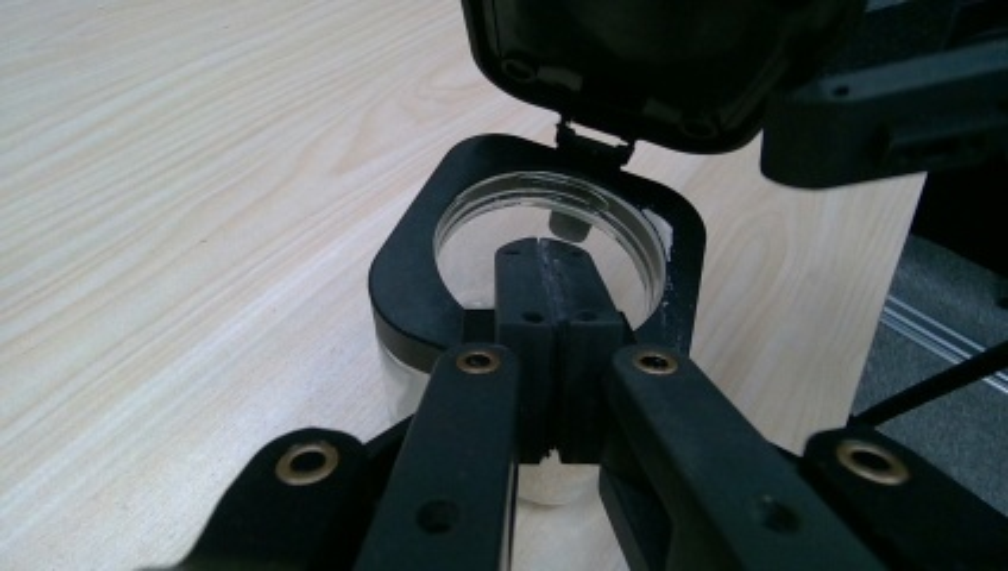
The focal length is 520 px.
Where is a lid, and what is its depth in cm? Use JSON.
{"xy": [652, 70], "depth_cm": 11.1}
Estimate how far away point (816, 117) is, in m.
0.089
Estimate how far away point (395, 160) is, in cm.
26.0
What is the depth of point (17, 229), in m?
0.209
